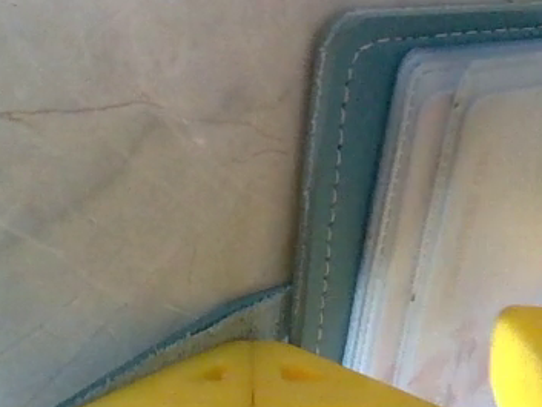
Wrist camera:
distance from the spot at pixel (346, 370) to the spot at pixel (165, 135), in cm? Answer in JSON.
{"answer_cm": 3.9}
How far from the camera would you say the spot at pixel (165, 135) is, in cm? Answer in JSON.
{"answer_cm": 7.1}
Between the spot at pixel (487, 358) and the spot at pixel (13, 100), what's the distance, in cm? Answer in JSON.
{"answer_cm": 10.1}
